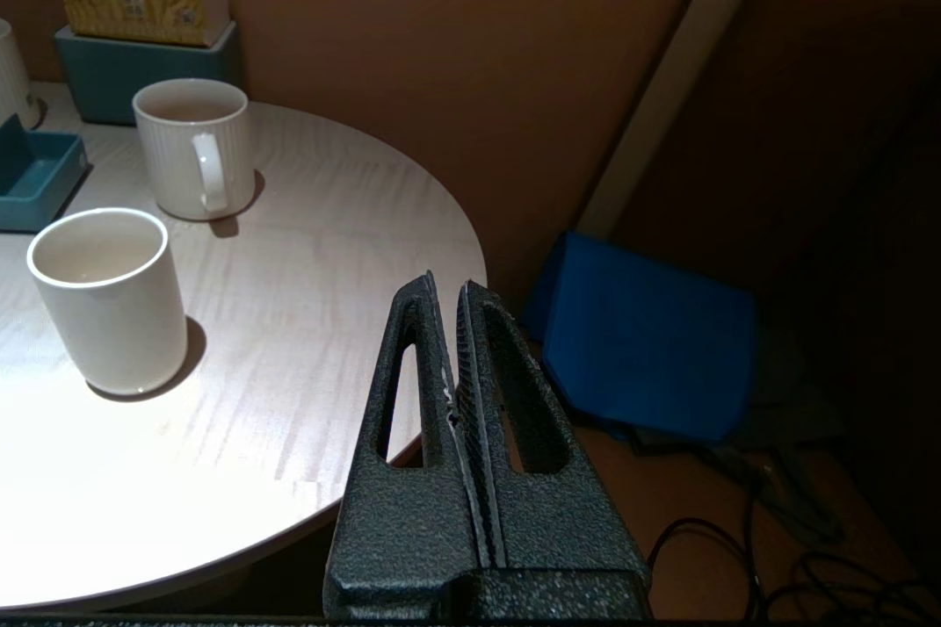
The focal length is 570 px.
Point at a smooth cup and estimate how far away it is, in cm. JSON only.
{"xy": [107, 299], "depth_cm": 30.2}
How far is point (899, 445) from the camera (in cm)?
68.6
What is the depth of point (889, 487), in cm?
69.8
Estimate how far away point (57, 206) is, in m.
0.500
